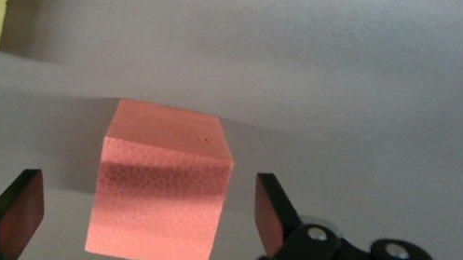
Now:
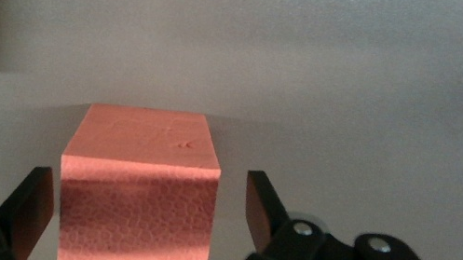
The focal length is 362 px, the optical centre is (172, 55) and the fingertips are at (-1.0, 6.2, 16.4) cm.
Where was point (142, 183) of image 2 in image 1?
[168, 166]
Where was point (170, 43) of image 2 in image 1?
[194, 52]
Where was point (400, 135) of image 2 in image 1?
[385, 152]
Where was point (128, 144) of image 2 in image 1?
[156, 134]
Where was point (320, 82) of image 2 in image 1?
[321, 99]
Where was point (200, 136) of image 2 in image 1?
[215, 134]
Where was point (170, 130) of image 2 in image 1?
[190, 126]
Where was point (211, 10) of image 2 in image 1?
[233, 28]
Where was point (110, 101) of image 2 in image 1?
[137, 97]
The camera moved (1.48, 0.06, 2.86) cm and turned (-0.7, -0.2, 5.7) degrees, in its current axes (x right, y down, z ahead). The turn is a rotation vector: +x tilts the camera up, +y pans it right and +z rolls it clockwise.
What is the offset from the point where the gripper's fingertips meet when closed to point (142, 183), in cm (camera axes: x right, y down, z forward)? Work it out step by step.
Same point in image 1: (168, 166)
Lens distortion: small
Corrected for the turn = (168, 166) rotated by (0.7, 0.2, -5.7) degrees = (180, 161)
Shift in x = 180 − 142 = 38 px
Pixels from centre = 180 − 172 = 8 px
Depth = (focal length × move right − pixels from centre × move ahead) ÷ shift = (362 × 1.48 − 8 × 2.86) ÷ 38 = (535.76 − 22.88) ÷ 38 = 512.88 ÷ 38 = 13.5 cm
Right of the camera = (x − centre x) × depth ÷ focal length = (142 − 172) × 13.5 ÷ 362 = -1.1 cm
Down from the camera = (y − centre y) × depth ÷ focal length = (183 − 55) × 13.5 ÷ 362 = 4.8 cm
Offset = (right, down, depth) − fingertips = (-1.1, 4.8, 13.5) − (-1.0, 6.2, 16.4) = (-0.1, -1.4, -2.9) cm
Between the fingers? maybe
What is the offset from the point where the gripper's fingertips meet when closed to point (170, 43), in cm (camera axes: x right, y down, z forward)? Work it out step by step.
Same point in image 1: (194, 52)
Lens distortion: small
Corrected for the turn = (194, 52) rotated by (0.7, 0.2, -5.7) degrees = (195, 45)
Shift in x = 195 − 170 = 25 px
Pixels from centre = 195 − 172 = 23 px
Depth = (focal length × move right − pixels from centre × move ahead) ÷ shift = (362 × 1.48 − 23 × 2.86) ÷ 25 = (535.76 − 65.78) ÷ 25 = 469.98 ÷ 25 = 18.8 cm
Right of the camera = (x − centre x) × depth ÷ focal length = (170 − 172) × 18.8 ÷ 362 = -0.1 cm
Down from the camera = (y − centre y) × depth ÷ focal length = (43 − 55) × 18.8 ÷ 362 = -0.6 cm
Offset = (right, down, depth) − fingertips = (-0.1, -0.6, 18.8) − (-1.0, 6.2, 16.4) = (0.9, -6.8, 2.4) cm
Between the fingers? no
